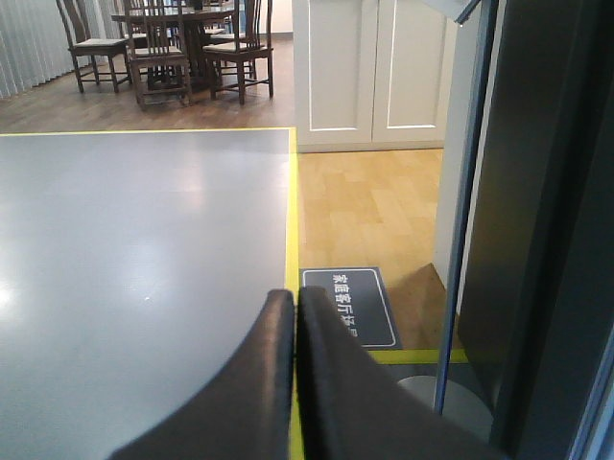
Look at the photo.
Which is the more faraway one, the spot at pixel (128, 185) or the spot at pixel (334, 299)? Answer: the spot at pixel (128, 185)
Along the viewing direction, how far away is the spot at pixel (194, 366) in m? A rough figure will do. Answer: about 1.4 metres
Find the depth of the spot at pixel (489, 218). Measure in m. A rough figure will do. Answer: about 1.1 metres
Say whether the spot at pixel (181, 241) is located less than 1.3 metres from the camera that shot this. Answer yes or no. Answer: no
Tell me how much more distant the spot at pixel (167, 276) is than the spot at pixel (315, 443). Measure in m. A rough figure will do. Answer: about 1.7 metres
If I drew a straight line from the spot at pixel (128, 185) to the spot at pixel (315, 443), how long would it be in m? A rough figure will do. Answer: about 2.7 metres
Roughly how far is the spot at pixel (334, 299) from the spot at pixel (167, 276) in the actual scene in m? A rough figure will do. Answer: about 0.6 metres
